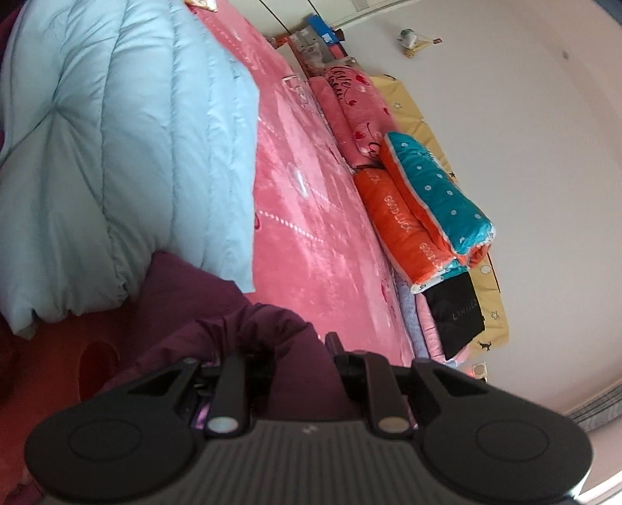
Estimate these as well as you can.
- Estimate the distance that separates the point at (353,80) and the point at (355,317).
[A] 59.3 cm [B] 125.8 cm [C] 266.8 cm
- [B]
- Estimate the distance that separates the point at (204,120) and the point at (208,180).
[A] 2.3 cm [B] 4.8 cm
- [B]
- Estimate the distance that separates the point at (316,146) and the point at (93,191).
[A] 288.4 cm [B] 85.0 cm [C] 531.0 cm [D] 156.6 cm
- [B]
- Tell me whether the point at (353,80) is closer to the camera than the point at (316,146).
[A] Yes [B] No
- [B]
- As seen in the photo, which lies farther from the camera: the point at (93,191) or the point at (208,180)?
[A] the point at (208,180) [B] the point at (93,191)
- [A]
